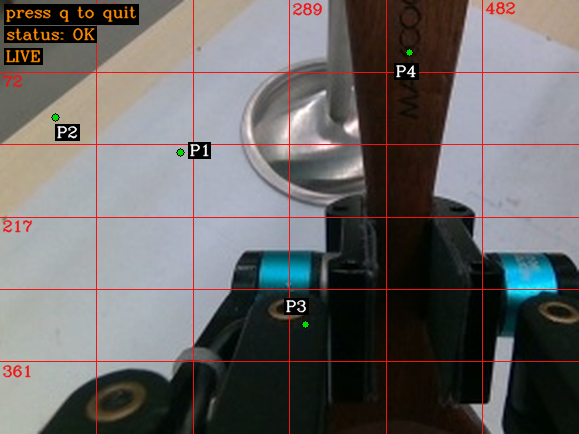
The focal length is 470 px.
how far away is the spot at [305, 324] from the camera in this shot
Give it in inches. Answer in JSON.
{"result_in": 2.6}
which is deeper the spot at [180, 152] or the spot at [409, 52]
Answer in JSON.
{"result": "spot at [180, 152]"}
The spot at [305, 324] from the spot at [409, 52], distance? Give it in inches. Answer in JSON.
{"result_in": 1.9}
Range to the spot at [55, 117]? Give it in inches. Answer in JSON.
{"result_in": 16.4}
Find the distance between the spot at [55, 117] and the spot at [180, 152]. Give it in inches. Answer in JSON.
{"result_in": 4.9}
